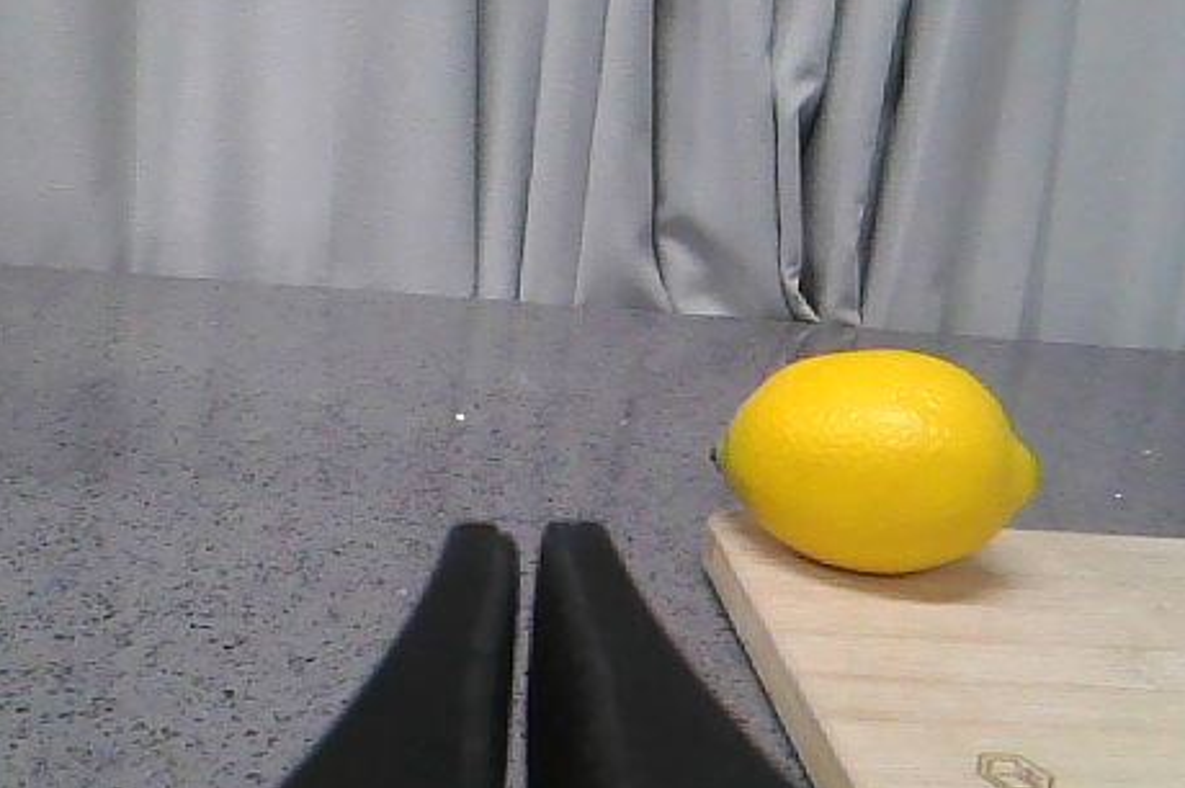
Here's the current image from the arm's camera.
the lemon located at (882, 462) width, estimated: 75 millimeters
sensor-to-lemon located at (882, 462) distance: 356 millimeters
